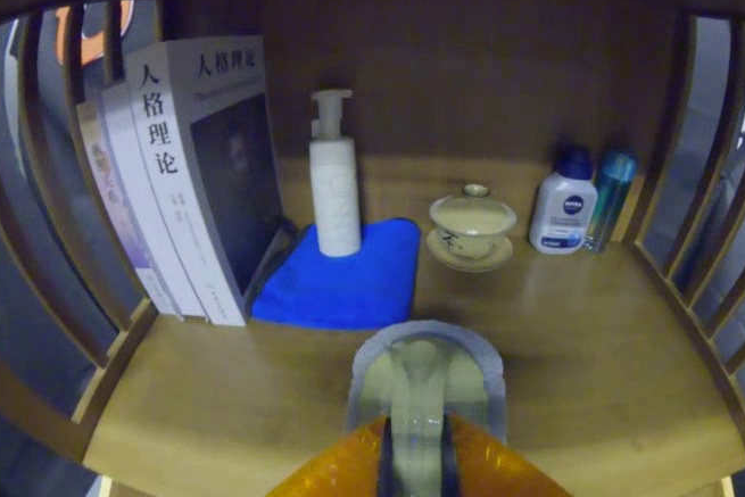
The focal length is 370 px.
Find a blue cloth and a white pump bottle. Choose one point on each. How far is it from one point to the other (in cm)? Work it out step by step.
Blue cloth: pixel (327, 293), depth ≈ 30.4 cm
White pump bottle: pixel (332, 148), depth ≈ 29.9 cm
Difference in the image plane ≈ 14.7 cm
Depth difference = 30.4 − 29.9 = 0.5 cm
Straight-line distance = √(difference in the image plane² + depth difference²) = √(14.7² + 0.5²) = 14.7 cm
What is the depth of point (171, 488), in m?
0.159
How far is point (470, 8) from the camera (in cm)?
24.2
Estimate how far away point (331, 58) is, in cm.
27.6
